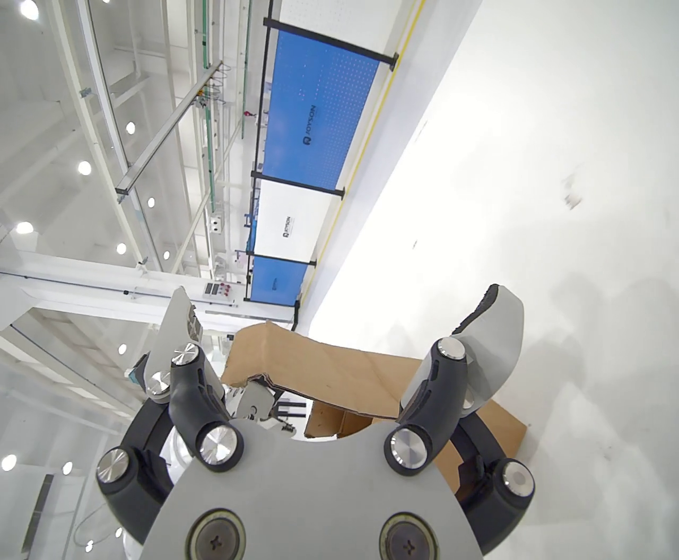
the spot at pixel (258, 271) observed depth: 370.9 centimetres
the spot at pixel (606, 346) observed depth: 11.1 centimetres
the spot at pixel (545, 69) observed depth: 15.3 centimetres
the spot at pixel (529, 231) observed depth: 15.8 centimetres
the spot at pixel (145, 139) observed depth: 423.3 centimetres
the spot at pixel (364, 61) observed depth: 206.6 centimetres
